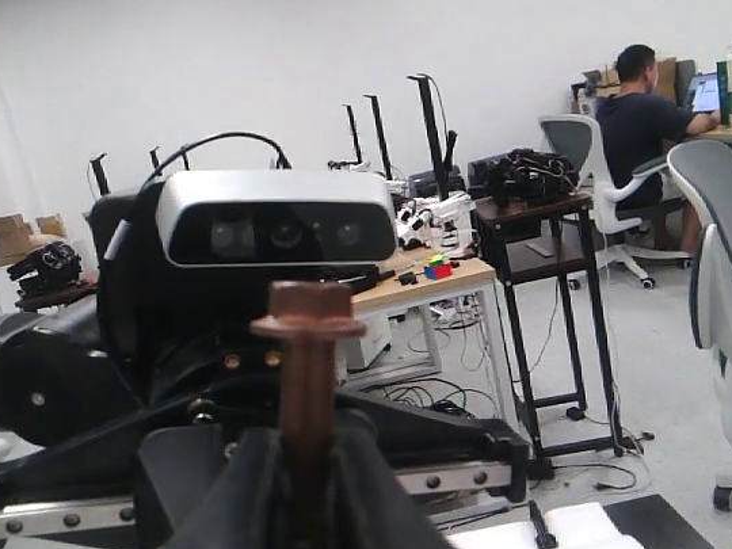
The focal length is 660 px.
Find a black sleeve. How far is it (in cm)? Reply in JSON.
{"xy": [673, 118], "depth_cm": 333.6}
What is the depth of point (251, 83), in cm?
478.6
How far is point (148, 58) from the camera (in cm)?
479.8
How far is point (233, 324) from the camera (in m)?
0.21
